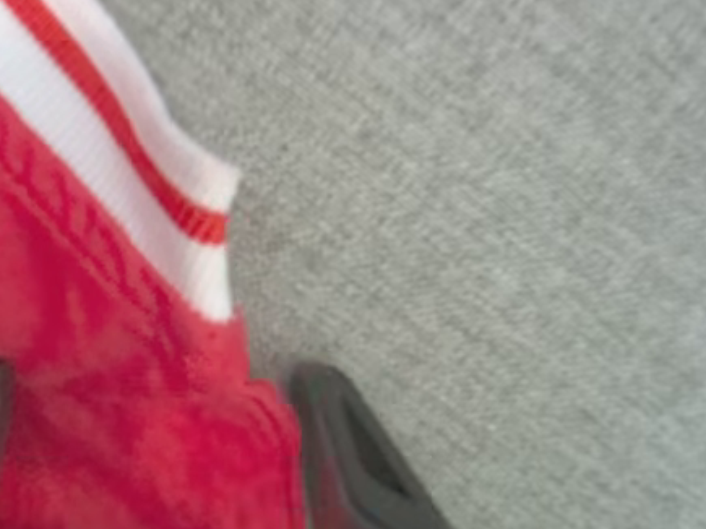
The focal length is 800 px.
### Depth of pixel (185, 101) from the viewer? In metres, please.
The camera is 0.089 m from pixel (185, 101).

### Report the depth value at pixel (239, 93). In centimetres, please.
I'd say 9.1 cm.

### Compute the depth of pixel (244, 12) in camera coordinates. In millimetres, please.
About 90 mm.

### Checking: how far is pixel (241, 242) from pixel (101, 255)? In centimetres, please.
Best guess: 1.6 cm.

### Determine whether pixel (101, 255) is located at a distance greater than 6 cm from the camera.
yes

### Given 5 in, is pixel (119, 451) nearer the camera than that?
yes

